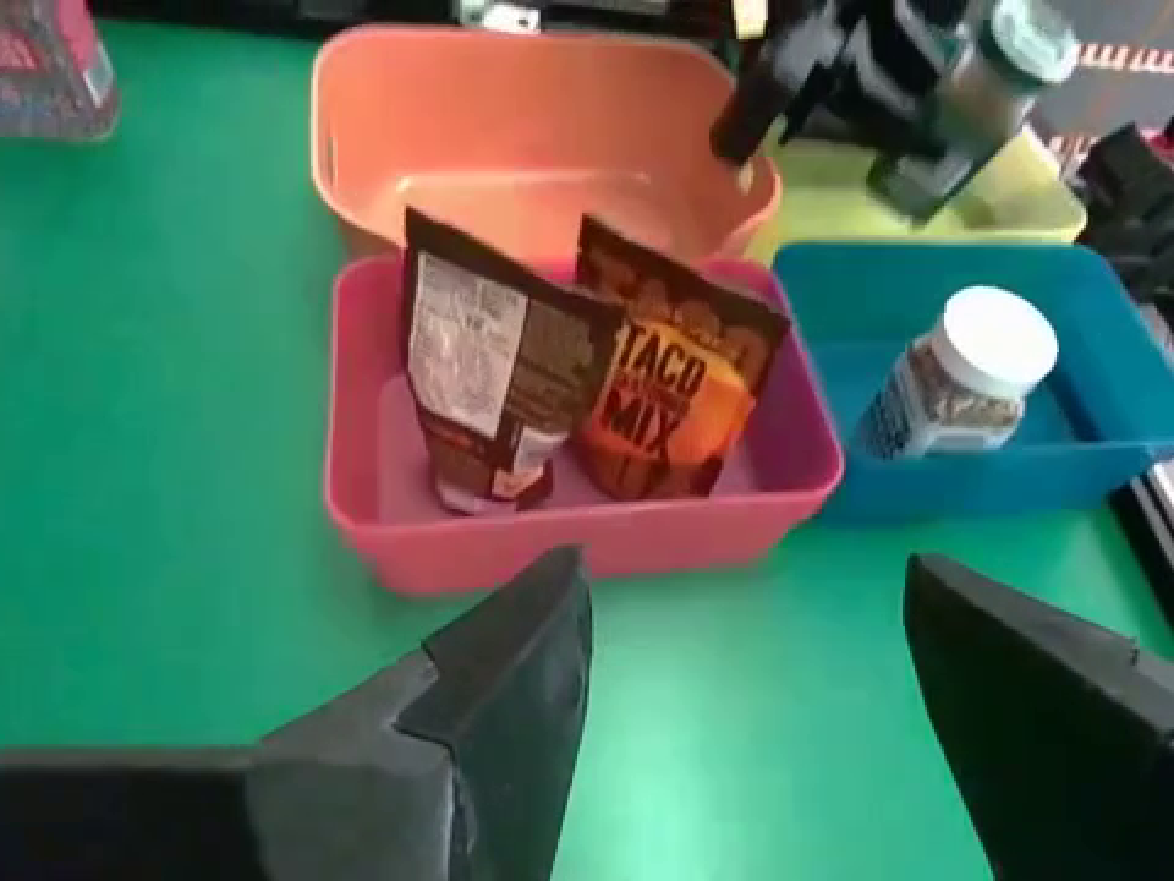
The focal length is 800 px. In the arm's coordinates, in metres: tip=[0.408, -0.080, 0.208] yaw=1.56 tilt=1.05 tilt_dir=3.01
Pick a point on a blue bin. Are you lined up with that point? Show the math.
Blue bin: pixel (1114, 417)
Spot straight below the gripper: (597, 875)
Offset right in the picture ≈ 0.245 m
Offset up in the picture ≈ 0.210 m
Picture right, in the arm's axes = (cos(yaw), sin(yaw)) = (cos(1.56), sin(1.56)) = (0.011, 1.000)
Picture up, in the arm's axes = (-sin(yaw), cos(yaw)) = (-1.000, 0.011)
Move = offset right × picture right + offset up × picture up = 0.245 × (0.011, 1.000) + 0.210 × (-1.000, 0.011) = (-0.207, 0.247) m
Goal = tip + move = (0.408, -0.080) + (-0.207, 0.247) = (0.201, 0.167) m
Distance to move = √((-0.207)² + 0.247²) = 0.322 m
Lined up (within 0.02 m)? 0.322 ≥ 0.02, so no
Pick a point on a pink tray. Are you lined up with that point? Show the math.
Pink tray: pixel (439, 551)
Spot straight below the gripper: (597, 875)
Offset right in the picture ≈ -0.066 m
Offset up in the picture ≈ 0.089 m
Picture right, in the arm's axes = (cos(yaw), sin(yaw)) = (cos(1.56), sin(1.56)) = (0.011, 1.000)
Picture up, in the arm's axes = (-sin(yaw), cos(yaw)) = (-1.000, 0.011)
Move = offset right × picture right + offset up × picture up = -0.066 × (0.011, 1.000) + 0.089 × (-1.000, 0.011) = (-0.090, -0.065) m
Goal = tip + move = (0.408, -0.080) + (-0.090, -0.065) = (0.318, -0.145) m
Distance to move = √((-0.090)² + (-0.065)²) = 0.111 m
Lined up (within 0.02 m)? 0.111 ≥ 0.02, so no
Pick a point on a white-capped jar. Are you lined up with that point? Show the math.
White-capped jar: pixel (972, 365)
Spot straight below the gripper: (597, 875)
Offset right in the picture ≈ 0.114 m
Offset up in the picture ≈ 0.149 m
Picture right, in the arm's axes = (cos(yaw), sin(yaw)) = (cos(1.56), sin(1.56)) = (0.011, 1.000)
Picture up, in the arm's axes = (-sin(yaw), cos(yaw)) = (-1.000, 0.011)
Move = offset right × picture right + offset up × picture up = 0.114 × (0.011, 1.000) + 0.149 × (-1.000, 0.011) = (-0.148, 0.116) m
Goal = tip + move = (0.408, -0.080) + (-0.148, 0.116) = (0.260, 0.036) m
Distance to move = √((-0.148)² + 0.116²) = 0.188 m
Lined up (within 0.02 m)? 0.188 ≥ 0.02, so no
